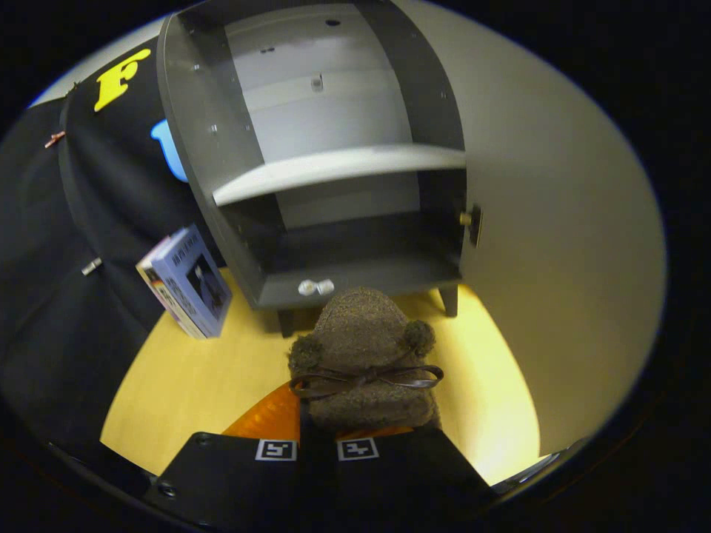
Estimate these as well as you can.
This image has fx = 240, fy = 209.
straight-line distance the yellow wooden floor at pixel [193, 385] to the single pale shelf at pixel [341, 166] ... 49 cm
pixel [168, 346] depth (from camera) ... 42 cm
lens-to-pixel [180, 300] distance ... 37 cm
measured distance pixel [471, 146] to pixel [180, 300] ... 55 cm
